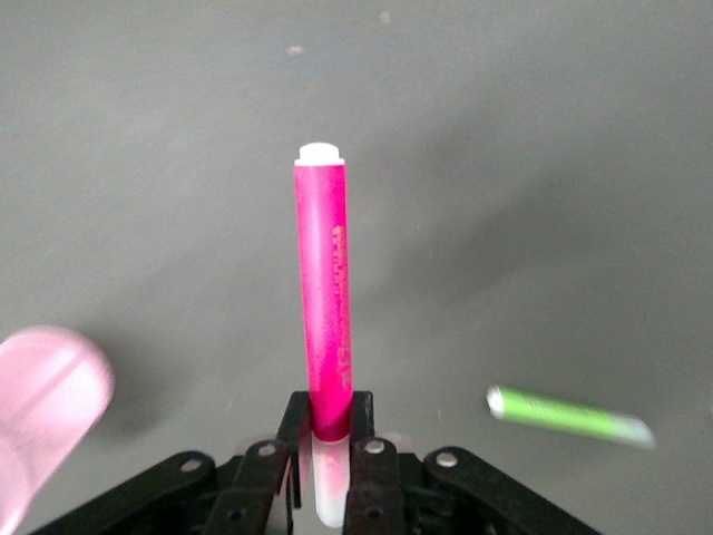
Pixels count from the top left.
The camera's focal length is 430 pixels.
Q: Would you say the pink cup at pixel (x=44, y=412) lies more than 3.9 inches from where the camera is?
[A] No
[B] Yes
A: [B] Yes
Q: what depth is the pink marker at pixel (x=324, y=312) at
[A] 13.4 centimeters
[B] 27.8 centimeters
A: [A] 13.4 centimeters
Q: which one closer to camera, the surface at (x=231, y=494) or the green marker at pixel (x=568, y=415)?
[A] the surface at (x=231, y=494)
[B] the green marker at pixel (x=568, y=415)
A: [A] the surface at (x=231, y=494)
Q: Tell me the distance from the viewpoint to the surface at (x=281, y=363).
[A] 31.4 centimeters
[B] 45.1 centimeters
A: [A] 31.4 centimeters
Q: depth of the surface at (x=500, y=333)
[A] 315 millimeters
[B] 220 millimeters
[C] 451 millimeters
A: [A] 315 millimeters
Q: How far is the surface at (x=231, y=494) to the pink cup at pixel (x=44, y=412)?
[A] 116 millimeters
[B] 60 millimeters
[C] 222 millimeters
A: [C] 222 millimeters
